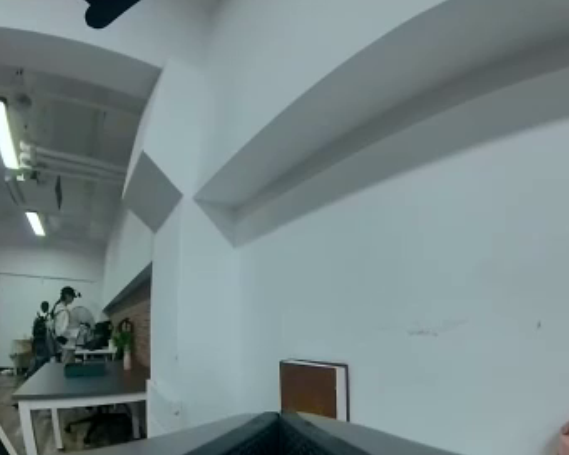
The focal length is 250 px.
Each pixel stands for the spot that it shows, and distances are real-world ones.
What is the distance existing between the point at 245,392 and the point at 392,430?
0.46 metres

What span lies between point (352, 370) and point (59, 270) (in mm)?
6359

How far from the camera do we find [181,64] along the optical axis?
3.176 ft

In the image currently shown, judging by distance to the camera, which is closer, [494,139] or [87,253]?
[494,139]

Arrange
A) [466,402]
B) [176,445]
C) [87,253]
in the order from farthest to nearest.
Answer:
[87,253], [466,402], [176,445]

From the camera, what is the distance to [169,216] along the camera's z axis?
884mm

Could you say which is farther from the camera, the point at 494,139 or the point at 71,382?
the point at 71,382

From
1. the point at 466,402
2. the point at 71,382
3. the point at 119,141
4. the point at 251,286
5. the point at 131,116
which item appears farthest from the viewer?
the point at 119,141

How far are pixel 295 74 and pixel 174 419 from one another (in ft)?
2.81

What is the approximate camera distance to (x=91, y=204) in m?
3.67

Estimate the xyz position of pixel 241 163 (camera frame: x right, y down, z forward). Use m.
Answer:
(-0.107, -0.166, 0.652)

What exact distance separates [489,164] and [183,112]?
92.6 centimetres

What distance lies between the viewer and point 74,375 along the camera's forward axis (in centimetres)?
105.2

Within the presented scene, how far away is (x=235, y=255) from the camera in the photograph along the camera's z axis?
0.82 m

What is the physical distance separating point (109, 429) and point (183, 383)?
2088 mm

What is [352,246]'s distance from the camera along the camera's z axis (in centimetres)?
49.8

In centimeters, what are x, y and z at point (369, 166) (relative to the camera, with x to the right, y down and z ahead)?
(17.0, -12.7, 51.1)

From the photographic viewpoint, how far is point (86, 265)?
4728mm

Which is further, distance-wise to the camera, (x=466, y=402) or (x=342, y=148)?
(x=342, y=148)

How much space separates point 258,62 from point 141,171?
510mm

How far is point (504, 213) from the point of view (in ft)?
1.02

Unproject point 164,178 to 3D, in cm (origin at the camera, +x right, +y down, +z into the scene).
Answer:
(-38.0, -16.9, 78.4)

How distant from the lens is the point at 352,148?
555 mm
